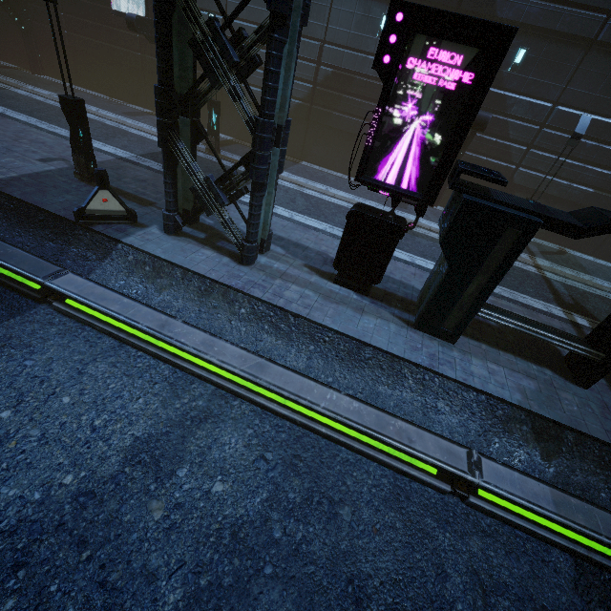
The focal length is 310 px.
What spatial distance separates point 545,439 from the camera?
6734 millimetres

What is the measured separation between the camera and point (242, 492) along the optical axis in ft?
17.2

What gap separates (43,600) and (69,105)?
38.5 ft

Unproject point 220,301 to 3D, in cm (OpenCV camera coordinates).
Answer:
(-223, -11, 796)

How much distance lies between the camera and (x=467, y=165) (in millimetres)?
6543

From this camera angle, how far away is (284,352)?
24.7 ft

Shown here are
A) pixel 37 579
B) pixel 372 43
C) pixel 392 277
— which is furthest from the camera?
pixel 372 43

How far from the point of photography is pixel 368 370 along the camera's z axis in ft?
24.1

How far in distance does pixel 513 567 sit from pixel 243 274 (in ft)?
26.7

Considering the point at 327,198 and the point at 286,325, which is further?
the point at 327,198

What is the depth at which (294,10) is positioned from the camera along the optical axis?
6.07 meters

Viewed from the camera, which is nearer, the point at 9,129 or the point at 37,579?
the point at 37,579

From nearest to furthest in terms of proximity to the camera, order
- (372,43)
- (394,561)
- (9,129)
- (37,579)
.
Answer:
1. (37,579)
2. (394,561)
3. (9,129)
4. (372,43)

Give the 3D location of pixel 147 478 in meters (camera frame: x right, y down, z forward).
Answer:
(-2.63, 2.88, 5.08)

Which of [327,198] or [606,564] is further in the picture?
[327,198]

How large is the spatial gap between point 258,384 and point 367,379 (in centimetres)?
266

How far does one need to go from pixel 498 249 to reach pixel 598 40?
48.5 ft

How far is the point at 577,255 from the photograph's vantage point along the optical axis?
55.2 ft

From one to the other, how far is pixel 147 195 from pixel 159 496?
32.2 feet

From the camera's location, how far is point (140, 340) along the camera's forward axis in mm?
6996

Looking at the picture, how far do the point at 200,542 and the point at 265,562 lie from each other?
102cm

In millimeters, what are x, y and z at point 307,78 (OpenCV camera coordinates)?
(136, -12884, 17359)

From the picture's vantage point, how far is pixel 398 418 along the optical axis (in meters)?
6.23
